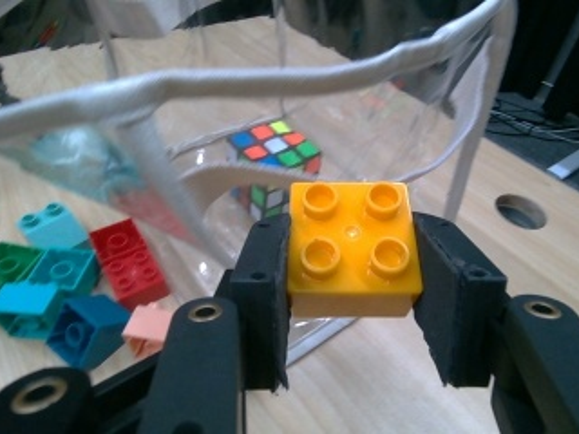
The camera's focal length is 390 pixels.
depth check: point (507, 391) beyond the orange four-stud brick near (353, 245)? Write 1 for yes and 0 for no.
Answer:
0
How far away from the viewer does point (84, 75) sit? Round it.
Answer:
20 inches
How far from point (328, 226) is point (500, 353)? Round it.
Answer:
2 inches
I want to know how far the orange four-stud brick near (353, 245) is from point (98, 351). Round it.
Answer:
8 inches
